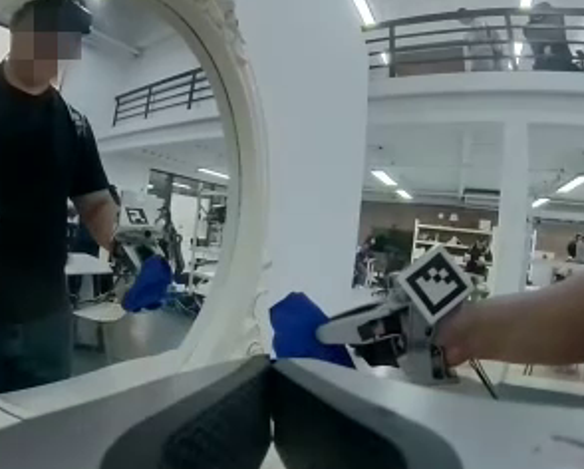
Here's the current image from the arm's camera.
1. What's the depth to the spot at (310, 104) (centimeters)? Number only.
70.3
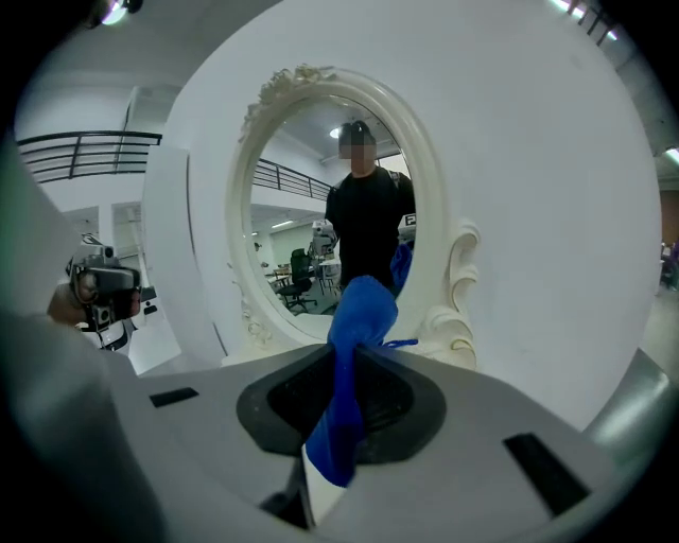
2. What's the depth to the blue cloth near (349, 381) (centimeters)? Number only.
9.4
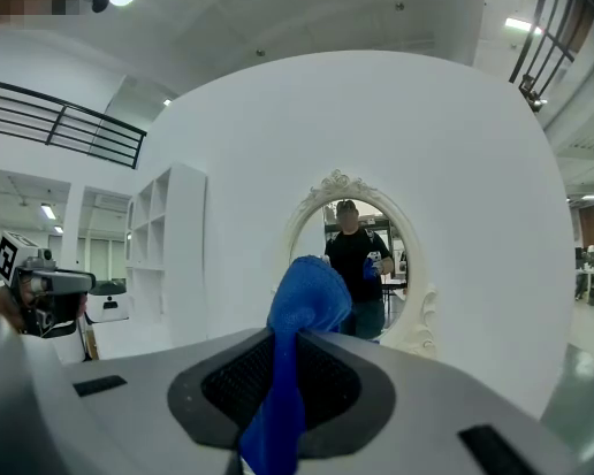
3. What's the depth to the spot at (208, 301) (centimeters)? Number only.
94.8
